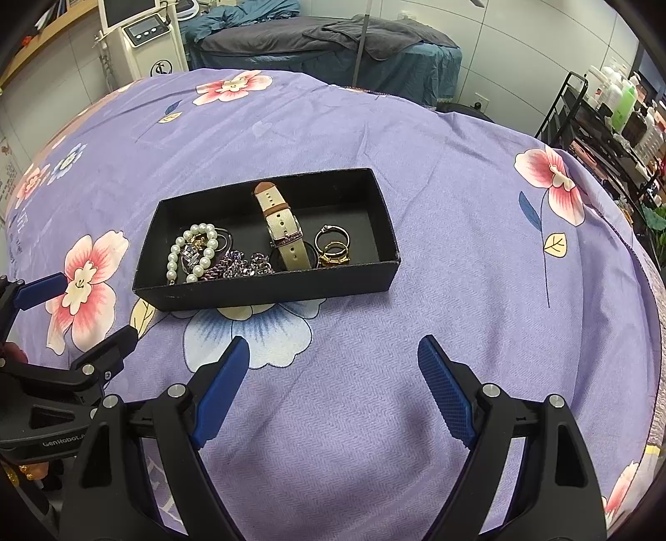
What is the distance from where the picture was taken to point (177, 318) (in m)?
0.180

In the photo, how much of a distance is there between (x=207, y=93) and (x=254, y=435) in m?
0.566

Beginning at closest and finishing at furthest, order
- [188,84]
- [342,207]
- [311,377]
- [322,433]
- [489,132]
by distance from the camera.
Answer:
[322,433] → [311,377] → [342,207] → [489,132] → [188,84]

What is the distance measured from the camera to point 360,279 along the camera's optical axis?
169mm

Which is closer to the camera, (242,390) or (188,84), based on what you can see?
(242,390)

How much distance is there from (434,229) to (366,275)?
0.309 feet

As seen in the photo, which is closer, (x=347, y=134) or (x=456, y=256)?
(x=456, y=256)

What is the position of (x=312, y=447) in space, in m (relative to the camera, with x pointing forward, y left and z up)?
(0.131, 0.012, -0.112)

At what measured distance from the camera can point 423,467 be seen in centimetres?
11.7

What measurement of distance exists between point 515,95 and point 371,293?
134.1 centimetres

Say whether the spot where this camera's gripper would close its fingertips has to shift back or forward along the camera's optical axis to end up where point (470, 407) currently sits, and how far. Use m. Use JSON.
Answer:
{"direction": "back", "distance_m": 0.067}

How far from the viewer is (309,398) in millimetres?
150

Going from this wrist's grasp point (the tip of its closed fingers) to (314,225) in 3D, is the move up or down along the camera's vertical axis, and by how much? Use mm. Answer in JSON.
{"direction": "up", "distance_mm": 74}

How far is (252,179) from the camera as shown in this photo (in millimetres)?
256

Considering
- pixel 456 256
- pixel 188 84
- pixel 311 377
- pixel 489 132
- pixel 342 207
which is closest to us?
pixel 311 377

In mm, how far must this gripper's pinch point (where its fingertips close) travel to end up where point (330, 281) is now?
47

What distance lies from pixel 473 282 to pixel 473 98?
1.354 m

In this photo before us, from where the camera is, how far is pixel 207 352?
0.167 m

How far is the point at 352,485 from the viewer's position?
0.379 feet

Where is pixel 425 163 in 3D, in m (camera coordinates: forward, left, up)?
(0.263, -0.108, 0.121)

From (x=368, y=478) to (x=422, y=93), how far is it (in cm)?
102.9

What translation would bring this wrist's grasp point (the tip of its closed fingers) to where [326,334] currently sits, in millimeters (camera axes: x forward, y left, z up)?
(45, 5, -9)

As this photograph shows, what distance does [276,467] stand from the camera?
0.405 ft

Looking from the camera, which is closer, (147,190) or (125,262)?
(125,262)

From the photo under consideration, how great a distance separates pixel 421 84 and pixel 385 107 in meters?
0.583

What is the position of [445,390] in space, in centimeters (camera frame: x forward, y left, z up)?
(8.1, -4.2, -4.5)

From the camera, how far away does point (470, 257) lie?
0.198 meters
